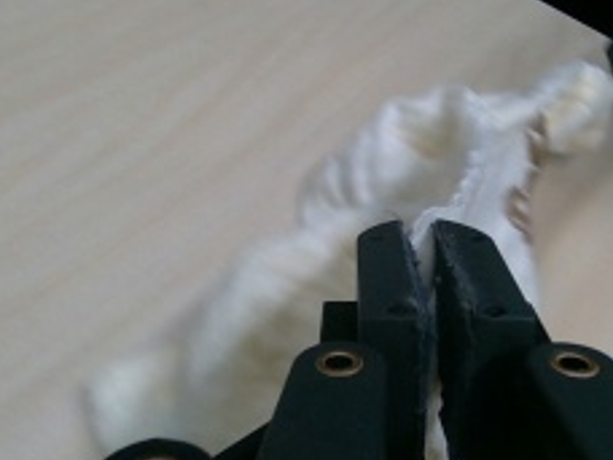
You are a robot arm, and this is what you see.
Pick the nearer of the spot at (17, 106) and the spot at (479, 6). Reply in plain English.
It looks like the spot at (17, 106) is nearer.
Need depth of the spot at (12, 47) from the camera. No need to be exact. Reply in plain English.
Approximately 30 cm.
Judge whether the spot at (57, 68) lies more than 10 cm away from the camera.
yes
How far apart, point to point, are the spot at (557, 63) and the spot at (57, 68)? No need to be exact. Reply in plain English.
The distance is about 28 cm.
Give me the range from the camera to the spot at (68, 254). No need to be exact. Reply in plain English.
Roughly 23 cm from the viewpoint.
